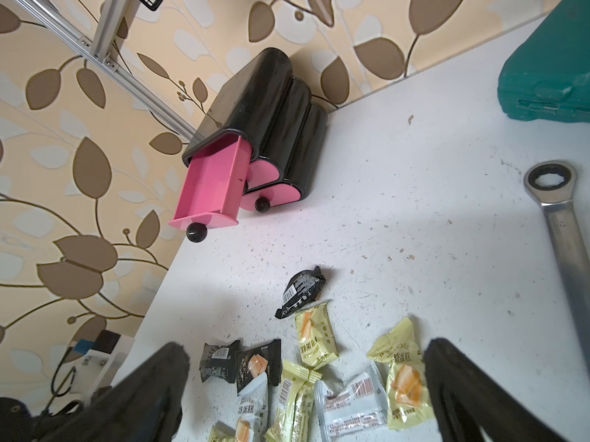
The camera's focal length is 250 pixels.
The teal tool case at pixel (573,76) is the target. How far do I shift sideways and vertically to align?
Right: 23.5 cm, then up: 9.5 cm.
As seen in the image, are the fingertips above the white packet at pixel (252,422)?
Yes.
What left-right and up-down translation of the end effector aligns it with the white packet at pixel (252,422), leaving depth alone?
Left: 5.6 cm, then down: 23.6 cm.
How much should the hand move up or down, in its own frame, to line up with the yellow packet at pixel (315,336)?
Down: 16.5 cm.
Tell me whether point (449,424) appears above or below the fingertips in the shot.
Below.
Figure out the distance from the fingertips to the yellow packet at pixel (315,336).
22.0 cm.
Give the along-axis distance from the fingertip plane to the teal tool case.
18.1 cm.
